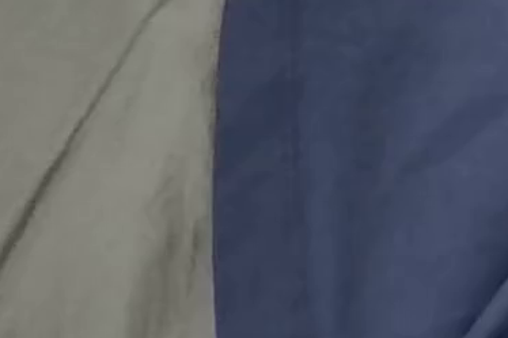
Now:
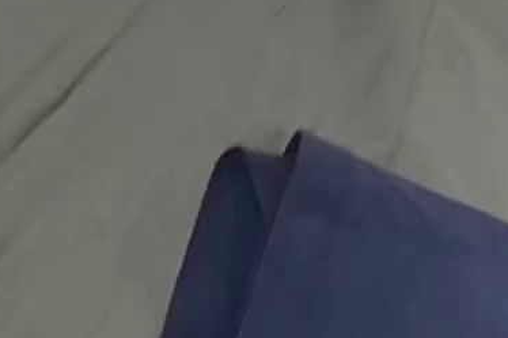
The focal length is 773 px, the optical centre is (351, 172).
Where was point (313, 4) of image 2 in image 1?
out of view
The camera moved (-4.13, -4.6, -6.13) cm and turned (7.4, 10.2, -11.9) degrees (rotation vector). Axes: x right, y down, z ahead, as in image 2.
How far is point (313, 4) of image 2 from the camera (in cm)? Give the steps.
Same point in image 1: out of view, so can't triangulate
Depth by eye ≈ 32.5 cm
